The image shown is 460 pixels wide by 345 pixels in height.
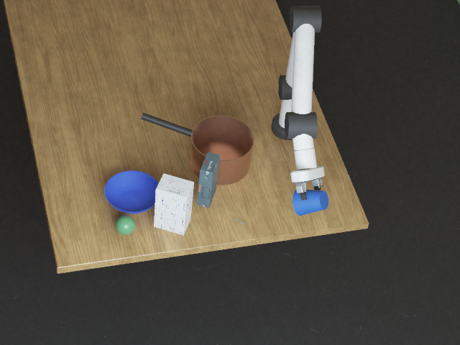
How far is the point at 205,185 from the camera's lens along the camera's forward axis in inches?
149.51

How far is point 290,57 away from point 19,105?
60.54 inches

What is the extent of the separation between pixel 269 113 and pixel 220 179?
0.373 metres

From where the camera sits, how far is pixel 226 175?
3906 mm

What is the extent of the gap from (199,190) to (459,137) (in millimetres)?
1646

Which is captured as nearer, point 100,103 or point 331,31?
point 100,103

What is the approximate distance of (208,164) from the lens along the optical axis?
3771 mm

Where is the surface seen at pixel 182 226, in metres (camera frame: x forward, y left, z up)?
(3.758, 0.145, -0.164)

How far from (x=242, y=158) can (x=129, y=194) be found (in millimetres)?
372

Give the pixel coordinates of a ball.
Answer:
[125,225]

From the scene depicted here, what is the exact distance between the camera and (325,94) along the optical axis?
5.196m

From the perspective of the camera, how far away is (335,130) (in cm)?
505.6

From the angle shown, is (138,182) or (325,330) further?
(325,330)

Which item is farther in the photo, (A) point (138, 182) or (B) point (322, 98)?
(B) point (322, 98)

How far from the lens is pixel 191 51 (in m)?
4.353

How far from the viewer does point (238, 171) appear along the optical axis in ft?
12.838

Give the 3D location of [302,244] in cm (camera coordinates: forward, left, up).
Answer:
(463.7, -27.2, -26.7)

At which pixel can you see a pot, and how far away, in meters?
[218, 141], 4.062 meters

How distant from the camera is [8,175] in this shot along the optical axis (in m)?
4.750
